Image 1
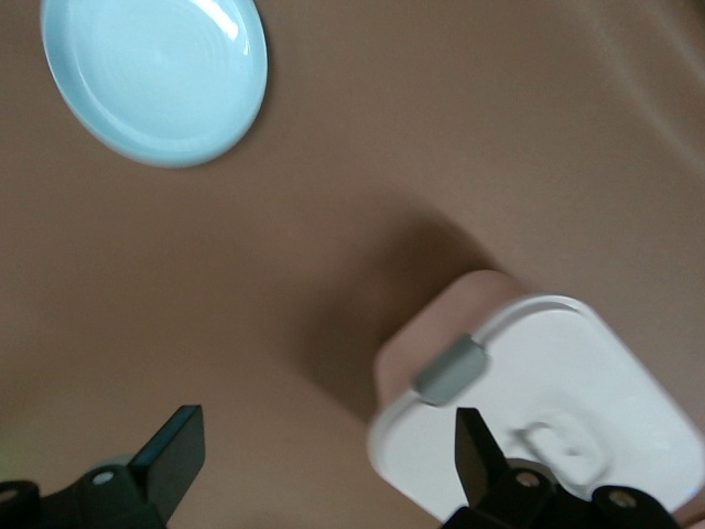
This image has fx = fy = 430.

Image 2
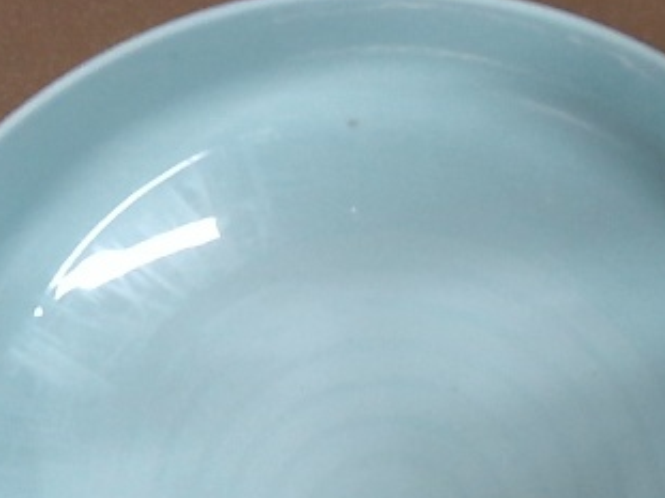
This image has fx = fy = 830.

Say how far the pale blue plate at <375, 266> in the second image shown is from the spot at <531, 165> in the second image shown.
0.030 meters
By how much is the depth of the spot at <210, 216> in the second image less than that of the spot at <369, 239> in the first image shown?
0.326 meters
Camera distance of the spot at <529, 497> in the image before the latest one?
0.098 meters
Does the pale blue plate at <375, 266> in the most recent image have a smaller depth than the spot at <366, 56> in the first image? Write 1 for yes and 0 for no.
1
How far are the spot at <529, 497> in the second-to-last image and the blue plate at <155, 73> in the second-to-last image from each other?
0.428 meters
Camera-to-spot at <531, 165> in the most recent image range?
0.135 meters
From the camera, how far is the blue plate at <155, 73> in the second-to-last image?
0.383 meters
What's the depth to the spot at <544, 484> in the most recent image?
0.141 meters
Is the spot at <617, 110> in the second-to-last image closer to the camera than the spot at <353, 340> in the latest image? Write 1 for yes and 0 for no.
0
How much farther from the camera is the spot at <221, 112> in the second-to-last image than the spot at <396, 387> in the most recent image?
0.256 meters
